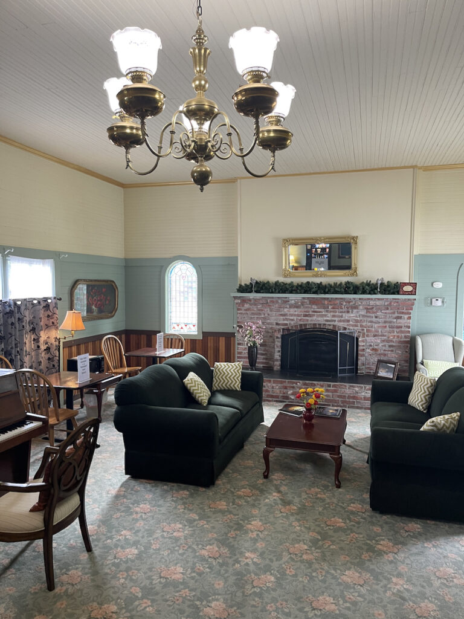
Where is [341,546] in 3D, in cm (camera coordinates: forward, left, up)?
(326, -80, -173)

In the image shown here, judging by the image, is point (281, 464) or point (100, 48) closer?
point (100, 48)

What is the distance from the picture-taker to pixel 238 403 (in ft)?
17.1

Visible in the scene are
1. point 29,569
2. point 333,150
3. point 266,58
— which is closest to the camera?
point 266,58

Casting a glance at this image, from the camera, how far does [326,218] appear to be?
7.69 metres

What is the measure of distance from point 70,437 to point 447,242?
6.78 metres

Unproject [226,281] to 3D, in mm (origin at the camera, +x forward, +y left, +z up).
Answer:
(8336, 107, 524)

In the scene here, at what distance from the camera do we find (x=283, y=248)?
7.87m

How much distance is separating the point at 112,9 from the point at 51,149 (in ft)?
12.0

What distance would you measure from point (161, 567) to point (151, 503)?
2.96 feet

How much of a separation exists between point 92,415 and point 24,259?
2.35m

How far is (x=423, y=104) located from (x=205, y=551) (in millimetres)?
4668

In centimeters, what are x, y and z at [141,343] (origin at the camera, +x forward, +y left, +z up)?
(882, 179, -67)

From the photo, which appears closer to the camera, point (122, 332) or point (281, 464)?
point (281, 464)

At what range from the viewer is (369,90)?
4312 millimetres

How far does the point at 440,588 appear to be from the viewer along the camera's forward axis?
283 centimetres

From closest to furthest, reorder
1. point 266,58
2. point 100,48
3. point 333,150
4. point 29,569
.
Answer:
point 266,58 < point 29,569 < point 100,48 < point 333,150

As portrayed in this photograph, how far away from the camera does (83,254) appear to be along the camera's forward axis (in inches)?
291

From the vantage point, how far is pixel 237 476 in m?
4.39

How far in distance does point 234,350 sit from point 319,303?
6.06ft

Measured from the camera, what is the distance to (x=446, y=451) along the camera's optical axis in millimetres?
3486

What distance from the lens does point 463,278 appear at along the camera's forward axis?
7.33 metres

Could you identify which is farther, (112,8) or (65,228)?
(65,228)
